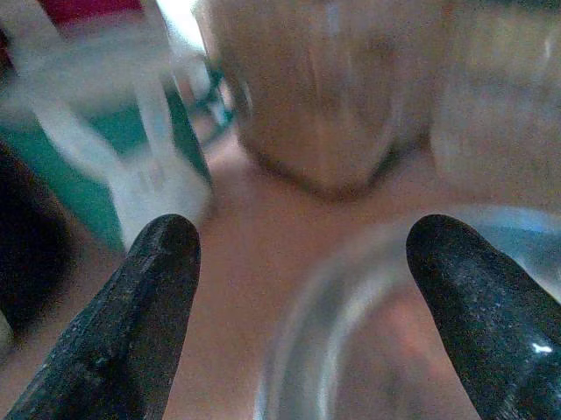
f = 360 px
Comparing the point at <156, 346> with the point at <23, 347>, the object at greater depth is the point at <23, 347>.
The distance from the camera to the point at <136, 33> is 0.135 meters.
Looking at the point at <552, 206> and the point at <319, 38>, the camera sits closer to the point at <319, 38>.
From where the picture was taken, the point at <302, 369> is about 0.145 meters away.
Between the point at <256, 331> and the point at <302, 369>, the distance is 0.027 meters.
